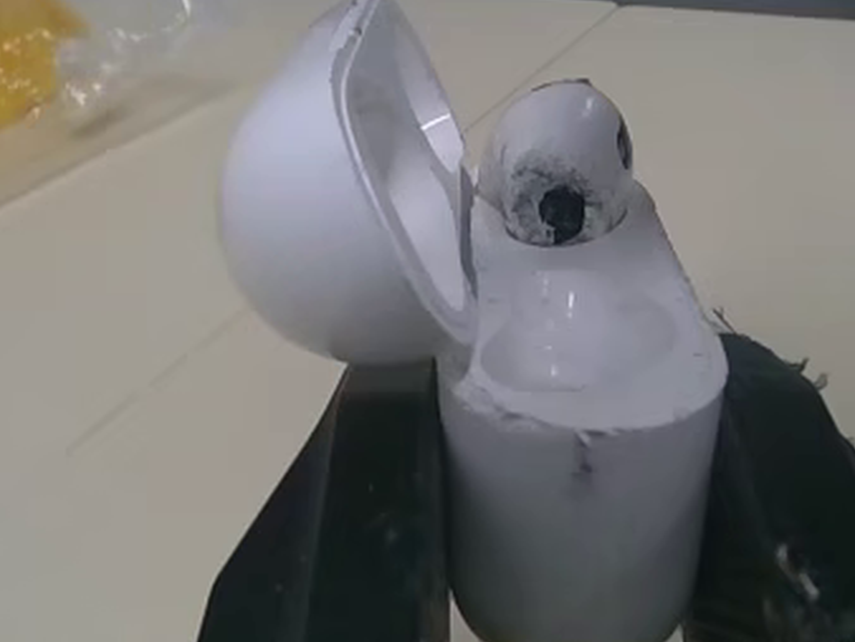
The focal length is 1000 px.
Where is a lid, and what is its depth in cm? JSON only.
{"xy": [345, 175], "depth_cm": 6.4}
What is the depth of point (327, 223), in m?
0.064
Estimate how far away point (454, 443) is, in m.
0.069
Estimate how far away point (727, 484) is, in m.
0.068
